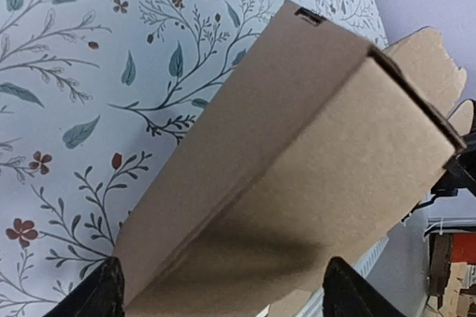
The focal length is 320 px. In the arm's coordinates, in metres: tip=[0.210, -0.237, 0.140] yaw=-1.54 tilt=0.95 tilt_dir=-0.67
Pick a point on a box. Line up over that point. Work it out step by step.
Box: pixel (318, 145)
Going straight down, the gripper lands at: (209, 272)
Error right in the image: about -0.001 m
Error up in the image: about 0.040 m
Image right, in the arm's axes = (cos(yaw), sin(yaw)) = (cos(-1.54), sin(-1.54)) = (0.031, -1.000)
Image up, in the arm's axes = (-sin(yaw), cos(yaw)) = (1.000, 0.031)
Move = error right * image right + error up * image up = -0.001 * (0.031, -1.000) + 0.040 * (1.000, 0.031) = (0.040, 0.002) m
Target = tip + move = (0.210, -0.237) + (0.040, 0.002) = (0.250, -0.235) m
Distance to move = sqrt(0.040^2 + 0.002^2) = 0.040 m
Lined up already (within 0.02 m)? 0.040 >= 0.02, so no
